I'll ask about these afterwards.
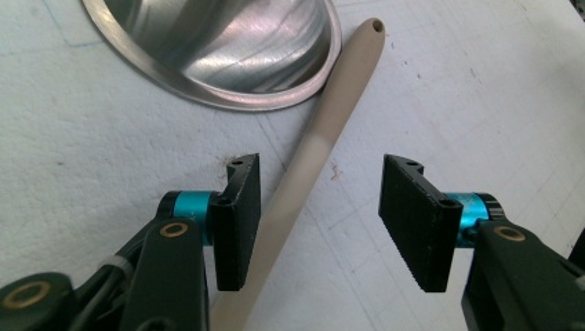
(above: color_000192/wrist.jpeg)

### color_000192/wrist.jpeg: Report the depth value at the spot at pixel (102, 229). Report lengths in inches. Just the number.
4.4

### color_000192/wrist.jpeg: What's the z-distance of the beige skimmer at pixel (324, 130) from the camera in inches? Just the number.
6.3

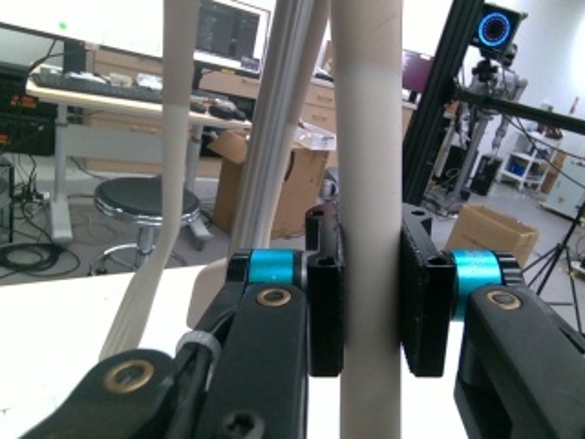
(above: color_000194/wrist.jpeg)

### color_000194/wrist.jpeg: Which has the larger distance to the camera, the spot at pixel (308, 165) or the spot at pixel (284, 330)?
spot at pixel (308, 165)

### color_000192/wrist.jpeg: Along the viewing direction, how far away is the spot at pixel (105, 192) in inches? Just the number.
4.6

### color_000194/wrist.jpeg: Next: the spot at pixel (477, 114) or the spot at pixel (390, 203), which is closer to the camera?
spot at pixel (390, 203)

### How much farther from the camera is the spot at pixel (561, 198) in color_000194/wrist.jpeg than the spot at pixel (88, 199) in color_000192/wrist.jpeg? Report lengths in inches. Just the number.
144.5

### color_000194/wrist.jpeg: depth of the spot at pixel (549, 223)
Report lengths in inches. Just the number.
140.9

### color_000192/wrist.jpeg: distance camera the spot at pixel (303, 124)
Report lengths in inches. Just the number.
6.6

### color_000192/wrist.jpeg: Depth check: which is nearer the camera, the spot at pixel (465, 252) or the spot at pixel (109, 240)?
spot at pixel (109, 240)

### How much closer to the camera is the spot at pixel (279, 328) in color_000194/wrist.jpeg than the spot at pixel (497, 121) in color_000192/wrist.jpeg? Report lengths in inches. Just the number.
7.6

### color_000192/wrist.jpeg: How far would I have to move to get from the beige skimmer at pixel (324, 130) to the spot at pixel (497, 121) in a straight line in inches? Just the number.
7.3

